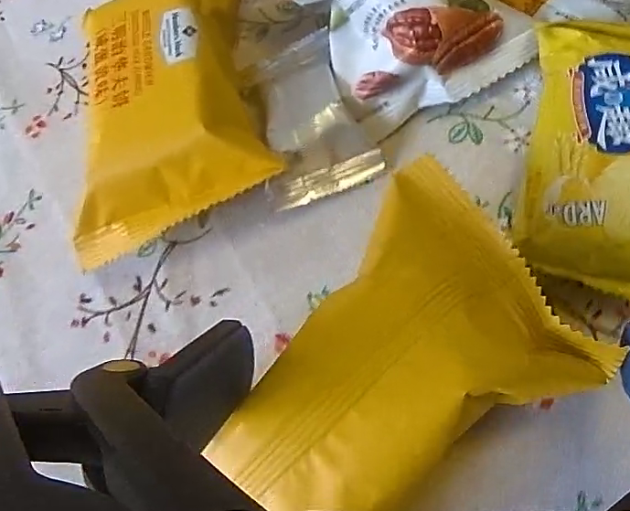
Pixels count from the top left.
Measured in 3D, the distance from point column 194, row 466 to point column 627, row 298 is 14.2 cm.
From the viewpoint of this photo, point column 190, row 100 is 19.7 cm away.
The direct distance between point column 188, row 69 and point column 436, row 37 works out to 7.7 cm.
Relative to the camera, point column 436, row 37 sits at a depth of 19.6 cm.
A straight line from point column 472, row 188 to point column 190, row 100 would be 9.0 cm long.
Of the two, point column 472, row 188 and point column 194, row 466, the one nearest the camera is point column 194, row 466.
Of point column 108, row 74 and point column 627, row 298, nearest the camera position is point column 627, row 298.
